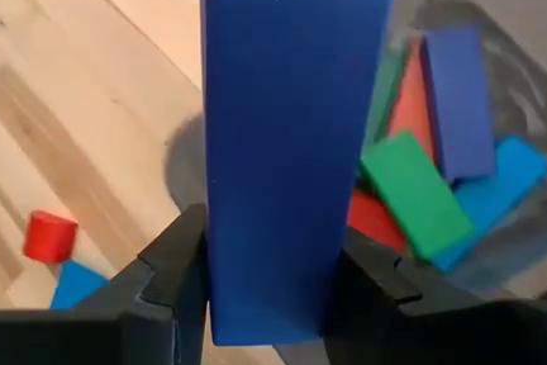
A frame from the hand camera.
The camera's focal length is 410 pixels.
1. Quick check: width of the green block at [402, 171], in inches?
1.2 inches
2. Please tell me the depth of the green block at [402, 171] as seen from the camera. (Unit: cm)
21.0 centimetres
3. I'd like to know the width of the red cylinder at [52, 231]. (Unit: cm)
3.2 centimetres
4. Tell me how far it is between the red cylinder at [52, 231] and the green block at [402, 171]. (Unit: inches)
9.1 inches
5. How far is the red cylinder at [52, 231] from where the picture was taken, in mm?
290 millimetres
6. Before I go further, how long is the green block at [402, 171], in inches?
2.4 inches
